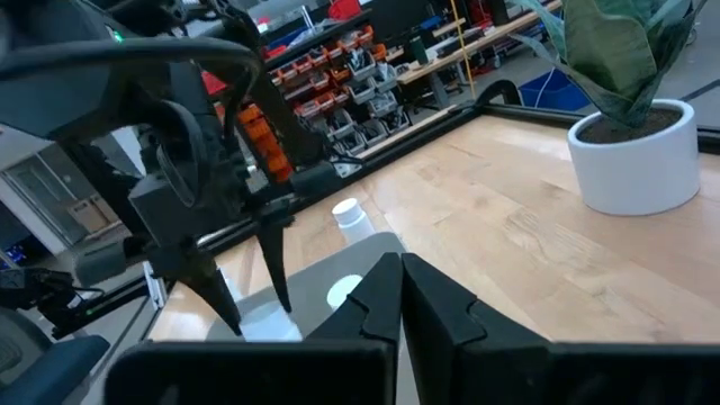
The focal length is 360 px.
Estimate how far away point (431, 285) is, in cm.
8.1
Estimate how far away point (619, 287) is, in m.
0.275
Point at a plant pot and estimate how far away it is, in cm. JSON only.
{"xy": [638, 174], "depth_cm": 30.8}
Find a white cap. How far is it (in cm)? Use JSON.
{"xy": [349, 209], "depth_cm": 46.7}
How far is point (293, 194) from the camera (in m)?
0.258
